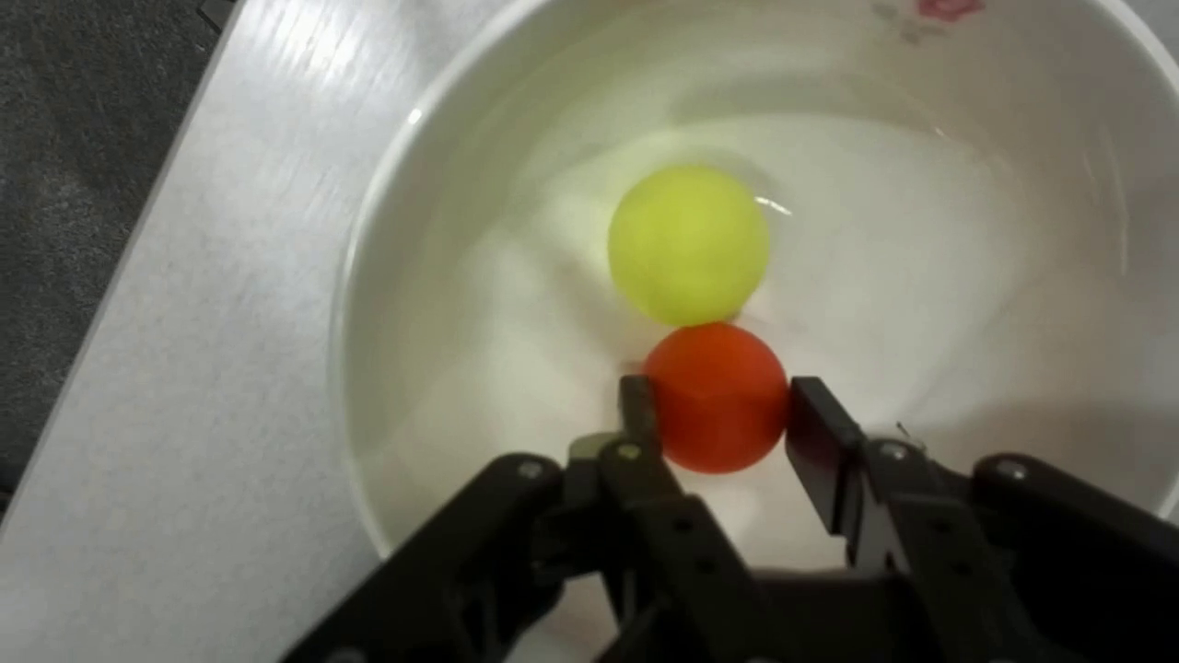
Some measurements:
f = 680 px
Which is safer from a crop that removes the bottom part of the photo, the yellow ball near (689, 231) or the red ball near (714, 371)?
the yellow ball
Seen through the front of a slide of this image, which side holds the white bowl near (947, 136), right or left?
right
